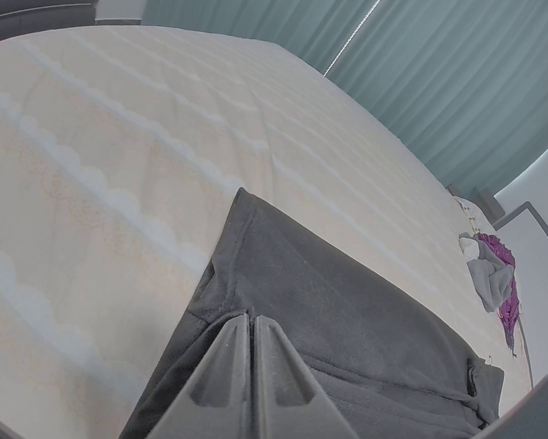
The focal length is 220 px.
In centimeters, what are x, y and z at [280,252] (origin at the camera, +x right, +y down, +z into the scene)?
(0.5, 2.5, 16.1)

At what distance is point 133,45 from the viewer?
0.776 ft

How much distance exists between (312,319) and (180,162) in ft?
0.511

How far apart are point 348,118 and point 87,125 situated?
0.684m

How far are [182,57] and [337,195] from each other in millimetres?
330

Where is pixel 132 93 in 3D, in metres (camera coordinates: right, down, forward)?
(-0.143, -0.129, 0.175)

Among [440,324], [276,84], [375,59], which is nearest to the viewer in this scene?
[440,324]

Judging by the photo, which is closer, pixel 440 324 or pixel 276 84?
pixel 440 324

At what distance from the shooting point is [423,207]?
52.5 centimetres

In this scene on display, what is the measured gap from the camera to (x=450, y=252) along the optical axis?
1.523 ft

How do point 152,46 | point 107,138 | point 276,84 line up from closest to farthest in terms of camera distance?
point 107,138, point 152,46, point 276,84

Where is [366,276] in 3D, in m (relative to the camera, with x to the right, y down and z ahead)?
(0.089, 0.054, 0.200)

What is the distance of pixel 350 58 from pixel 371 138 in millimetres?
988

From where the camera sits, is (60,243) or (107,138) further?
(107,138)

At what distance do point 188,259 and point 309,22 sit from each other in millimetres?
1655

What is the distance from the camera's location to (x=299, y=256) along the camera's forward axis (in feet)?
0.555

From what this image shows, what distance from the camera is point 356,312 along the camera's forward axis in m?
0.174

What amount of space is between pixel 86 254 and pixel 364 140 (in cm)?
61.8

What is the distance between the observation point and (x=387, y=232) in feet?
0.985

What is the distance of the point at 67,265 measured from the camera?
0.264 feet

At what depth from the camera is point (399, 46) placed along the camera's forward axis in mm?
1045

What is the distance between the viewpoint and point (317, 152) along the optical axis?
317 millimetres

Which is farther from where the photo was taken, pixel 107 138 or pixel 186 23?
pixel 186 23
